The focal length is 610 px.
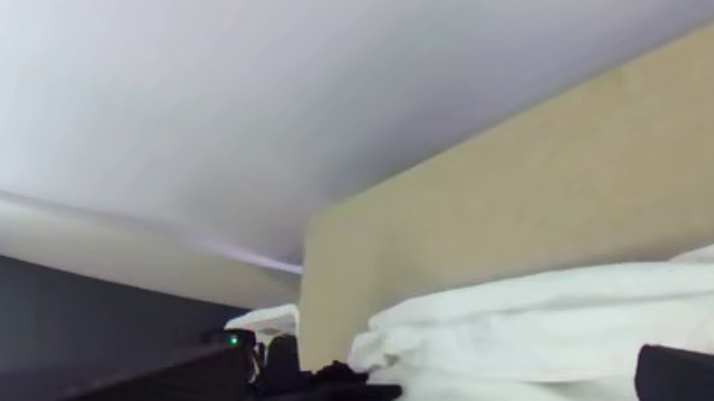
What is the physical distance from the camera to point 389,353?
2.219 ft

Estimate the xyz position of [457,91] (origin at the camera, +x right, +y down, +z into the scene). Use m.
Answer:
(0.120, -0.133, 0.729)

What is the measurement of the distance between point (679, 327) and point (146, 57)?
0.635 meters

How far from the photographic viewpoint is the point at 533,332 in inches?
19.77

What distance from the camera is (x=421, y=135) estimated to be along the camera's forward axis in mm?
840

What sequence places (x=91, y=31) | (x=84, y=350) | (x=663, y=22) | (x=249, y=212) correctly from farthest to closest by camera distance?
1. (x=84, y=350)
2. (x=249, y=212)
3. (x=91, y=31)
4. (x=663, y=22)

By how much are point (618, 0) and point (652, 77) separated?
117 millimetres

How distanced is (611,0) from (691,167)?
8.34 inches

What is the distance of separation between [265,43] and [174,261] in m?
0.975

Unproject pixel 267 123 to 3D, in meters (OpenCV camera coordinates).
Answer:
(-0.125, -0.106, 0.833)

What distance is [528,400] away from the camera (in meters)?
0.494

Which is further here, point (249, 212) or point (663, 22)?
point (249, 212)

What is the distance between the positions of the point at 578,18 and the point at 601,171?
18.1 cm

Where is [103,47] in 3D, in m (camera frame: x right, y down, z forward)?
(-0.310, -0.182, 0.678)

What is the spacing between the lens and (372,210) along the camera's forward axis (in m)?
0.827

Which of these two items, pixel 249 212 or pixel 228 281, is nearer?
pixel 249 212

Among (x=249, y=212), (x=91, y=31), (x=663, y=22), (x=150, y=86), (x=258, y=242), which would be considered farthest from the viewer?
(x=258, y=242)

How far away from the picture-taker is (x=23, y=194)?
1139 mm

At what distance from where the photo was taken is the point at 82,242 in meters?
1.404

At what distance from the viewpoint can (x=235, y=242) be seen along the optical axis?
1.342m

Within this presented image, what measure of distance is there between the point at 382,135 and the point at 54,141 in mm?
545

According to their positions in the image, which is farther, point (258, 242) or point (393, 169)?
point (258, 242)

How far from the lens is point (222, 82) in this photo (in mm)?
746
